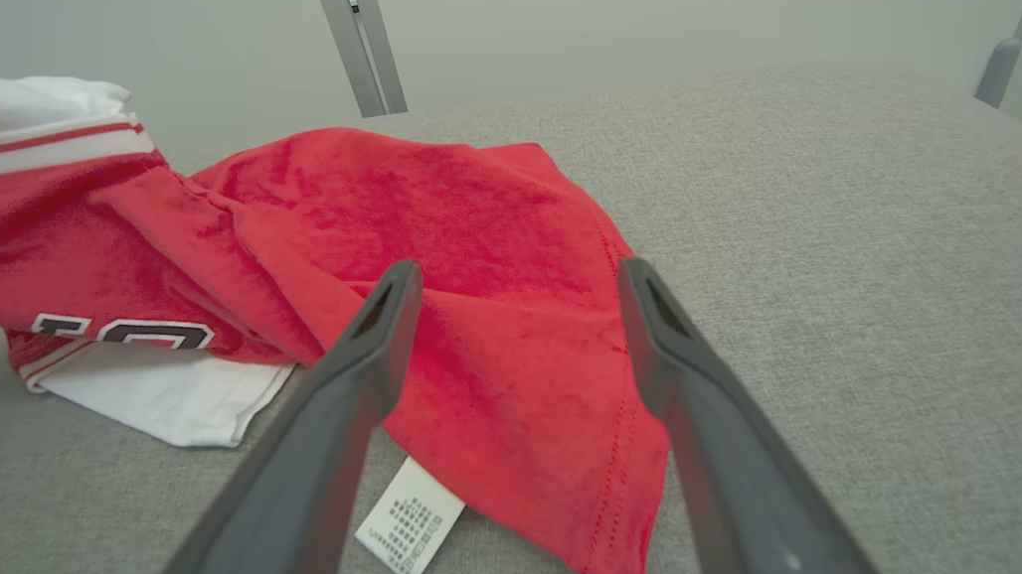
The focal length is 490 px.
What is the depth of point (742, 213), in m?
0.262
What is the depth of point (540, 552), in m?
0.157
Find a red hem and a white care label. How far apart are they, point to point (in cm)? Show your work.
Red hem: pixel (635, 475), depth ≈ 15.3 cm
White care label: pixel (407, 518), depth ≈ 16.8 cm
Offset across the image ≈ 7.8 cm
Depth offset = 16.8 − 15.3 = 1.5 cm
Distance = √(offset across the image² + depth offset²) = √(7.8² + 1.5²) = 7.9 cm
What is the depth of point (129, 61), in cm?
73.3
